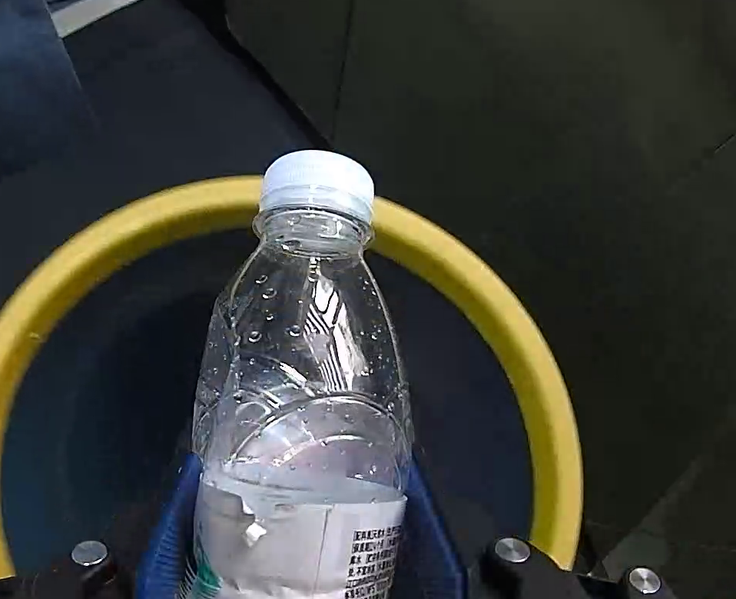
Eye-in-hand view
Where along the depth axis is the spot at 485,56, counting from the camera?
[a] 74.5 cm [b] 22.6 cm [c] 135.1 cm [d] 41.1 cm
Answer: d
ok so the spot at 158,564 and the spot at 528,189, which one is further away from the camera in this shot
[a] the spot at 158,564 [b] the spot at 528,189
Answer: b
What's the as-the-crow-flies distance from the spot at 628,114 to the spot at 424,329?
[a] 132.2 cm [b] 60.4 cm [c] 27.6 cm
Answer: c
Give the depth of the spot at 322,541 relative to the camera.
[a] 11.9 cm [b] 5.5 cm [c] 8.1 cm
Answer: c
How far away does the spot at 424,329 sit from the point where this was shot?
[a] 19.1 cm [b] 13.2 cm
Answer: a
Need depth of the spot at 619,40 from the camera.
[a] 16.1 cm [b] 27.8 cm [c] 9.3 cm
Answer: b
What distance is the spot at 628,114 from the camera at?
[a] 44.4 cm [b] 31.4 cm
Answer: b
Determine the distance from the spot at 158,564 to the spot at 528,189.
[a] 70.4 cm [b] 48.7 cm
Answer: b
